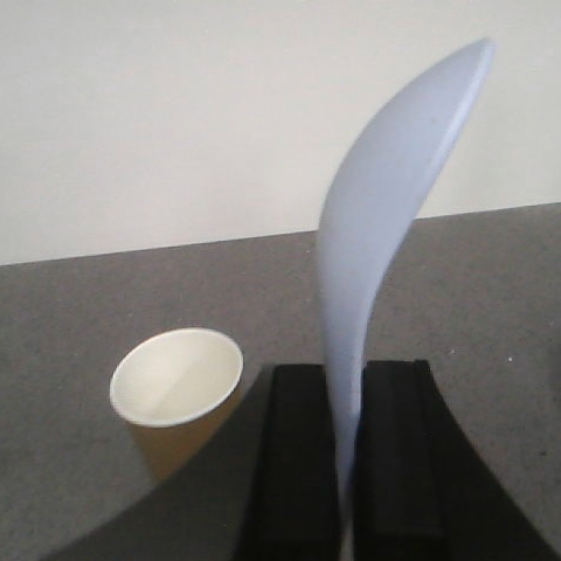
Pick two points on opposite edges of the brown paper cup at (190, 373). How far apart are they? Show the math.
True span: about 9.0 cm
Edge pixels: (132, 432), (227, 337)
Span in the image = sqrt((227 - 132)^2 + (432 - 337)^2) = 134 px
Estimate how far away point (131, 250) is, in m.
0.770
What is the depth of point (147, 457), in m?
0.400
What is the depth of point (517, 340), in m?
0.611
